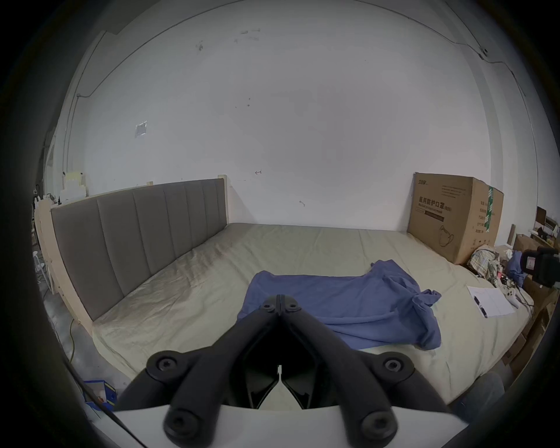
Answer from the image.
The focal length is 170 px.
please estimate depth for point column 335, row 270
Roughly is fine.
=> 25 in
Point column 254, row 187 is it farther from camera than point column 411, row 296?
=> yep
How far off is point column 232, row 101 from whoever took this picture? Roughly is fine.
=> 42 in
